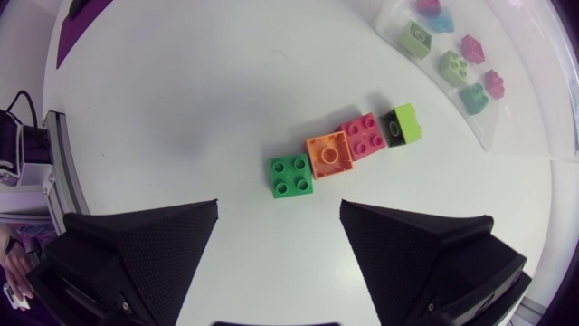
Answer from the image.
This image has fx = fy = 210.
So how far away from us is the table at (181, 91) in this picture? Answer: ~184 mm
Roughly how far is the table at (181, 91) from point (360, 234) in the actual scene? Answer: ~196 mm
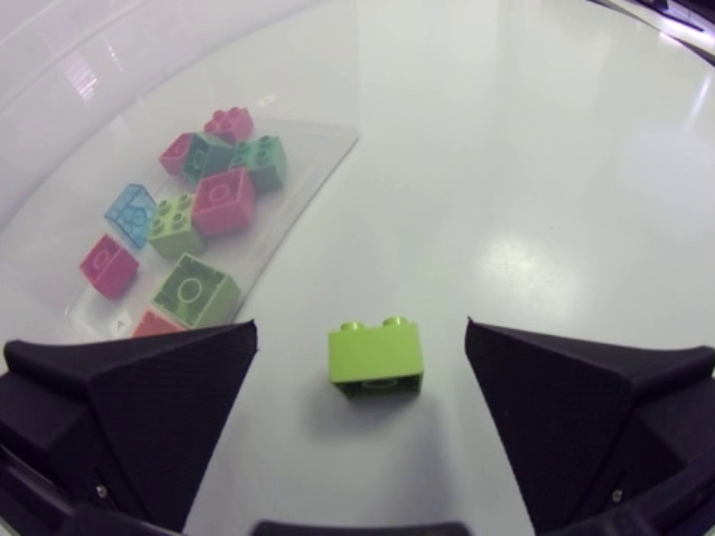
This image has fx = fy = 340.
So how far away from us is the lime-green brick at (374, 361) in this picture? Answer: ~111 mm
Roughly how far is the lime-green brick at (374, 361) from point (405, 122) in the actual scene? Answer: ~184 mm
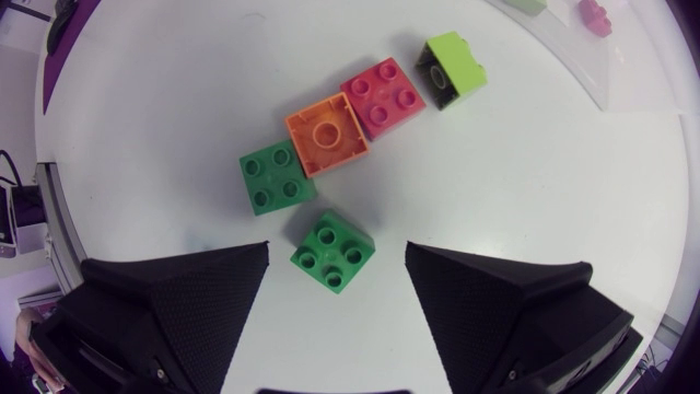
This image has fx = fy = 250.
So how far away from us is the dark green brick at (331, 254) in this picture? Answer: ~119 mm
Roughly how far is the dark green brick at (331, 254) from point (287, 135) in the actual scene? Answer: ~70 mm
